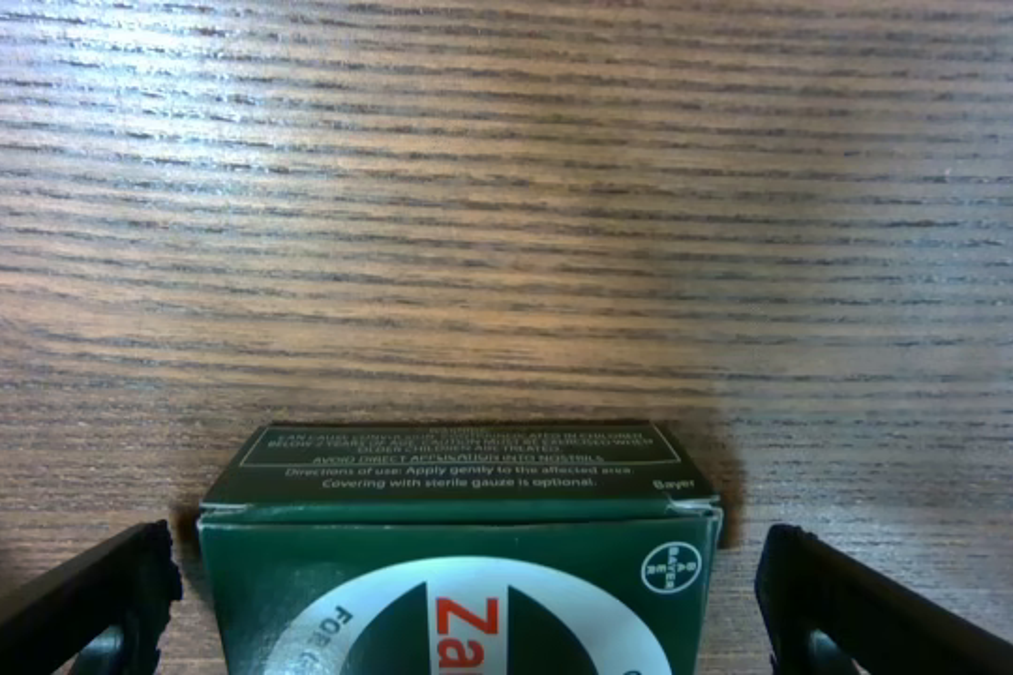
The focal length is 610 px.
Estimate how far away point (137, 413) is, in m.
0.096
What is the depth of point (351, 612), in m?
0.076
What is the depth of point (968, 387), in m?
0.094
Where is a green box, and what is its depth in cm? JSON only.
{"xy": [483, 550], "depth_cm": 7.3}
